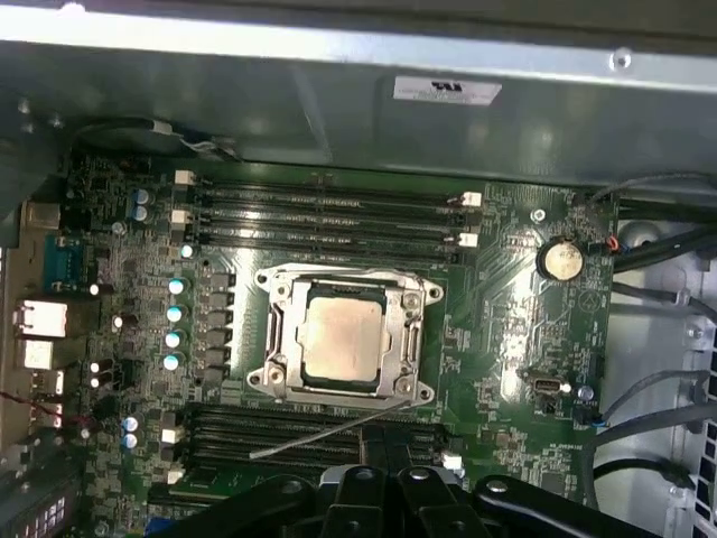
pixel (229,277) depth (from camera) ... 10 inches
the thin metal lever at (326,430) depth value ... 10 inches
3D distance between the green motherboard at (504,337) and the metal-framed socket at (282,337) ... 5 inches
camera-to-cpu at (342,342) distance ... 9 inches
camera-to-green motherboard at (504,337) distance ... 10 inches
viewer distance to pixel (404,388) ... 10 inches
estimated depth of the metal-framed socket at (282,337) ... 10 inches
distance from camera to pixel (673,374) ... 10 inches
